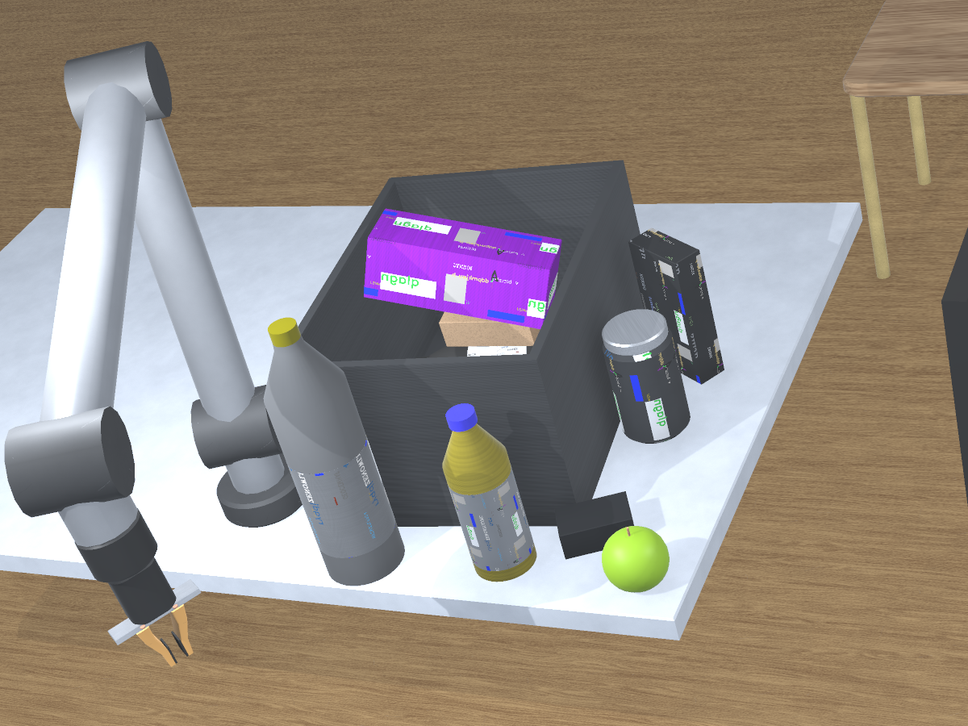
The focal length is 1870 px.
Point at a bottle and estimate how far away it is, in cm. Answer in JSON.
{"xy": [486, 499], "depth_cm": 189.8}
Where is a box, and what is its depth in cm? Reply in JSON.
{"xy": [678, 300], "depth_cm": 210.6}
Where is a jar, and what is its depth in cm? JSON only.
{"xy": [645, 376], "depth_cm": 203.3}
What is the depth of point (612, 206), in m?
2.142
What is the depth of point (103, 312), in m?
1.700
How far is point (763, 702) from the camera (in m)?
3.004
